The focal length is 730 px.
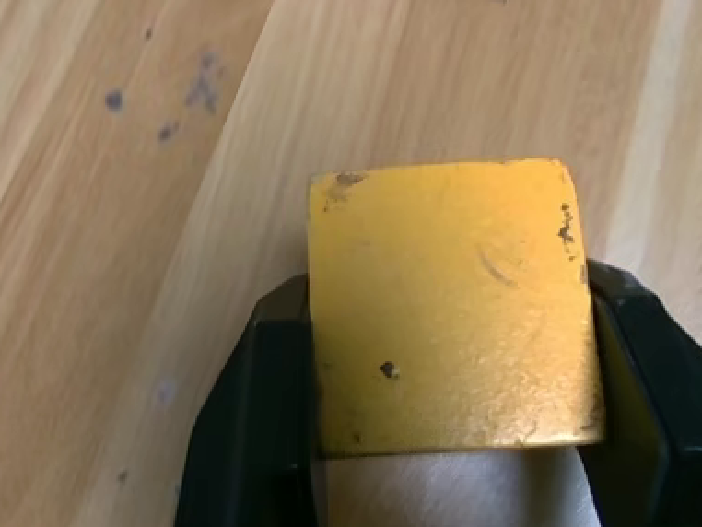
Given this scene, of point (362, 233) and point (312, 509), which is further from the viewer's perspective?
point (362, 233)

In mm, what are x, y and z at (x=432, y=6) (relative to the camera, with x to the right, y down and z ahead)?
(17, -56, 157)

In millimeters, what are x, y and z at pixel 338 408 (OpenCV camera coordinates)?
(-2, 20, 101)

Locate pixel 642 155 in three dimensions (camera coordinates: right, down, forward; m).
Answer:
(0.058, -0.022, 0.146)

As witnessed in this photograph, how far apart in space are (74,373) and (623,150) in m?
0.116

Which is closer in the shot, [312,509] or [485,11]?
[312,509]

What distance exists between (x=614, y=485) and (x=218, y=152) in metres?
0.097

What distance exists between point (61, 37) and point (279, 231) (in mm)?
67

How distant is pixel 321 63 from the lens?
6.07 inches

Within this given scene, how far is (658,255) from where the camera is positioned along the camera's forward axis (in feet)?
0.459

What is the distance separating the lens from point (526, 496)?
0.426 ft

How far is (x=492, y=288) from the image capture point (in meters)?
0.101

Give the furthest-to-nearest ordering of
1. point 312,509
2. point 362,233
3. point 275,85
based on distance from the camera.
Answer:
point 275,85 → point 362,233 → point 312,509

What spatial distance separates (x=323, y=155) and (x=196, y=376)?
0.051 meters

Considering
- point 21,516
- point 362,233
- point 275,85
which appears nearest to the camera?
point 362,233

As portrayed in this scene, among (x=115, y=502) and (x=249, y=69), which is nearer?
(x=115, y=502)

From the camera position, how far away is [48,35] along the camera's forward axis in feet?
0.521

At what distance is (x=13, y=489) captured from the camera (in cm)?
13.2

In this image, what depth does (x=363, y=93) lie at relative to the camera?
152 mm

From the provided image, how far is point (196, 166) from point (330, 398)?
6.8 centimetres

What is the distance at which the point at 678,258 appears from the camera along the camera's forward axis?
0.458ft

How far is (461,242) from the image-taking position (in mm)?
102

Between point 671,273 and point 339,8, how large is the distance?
87mm
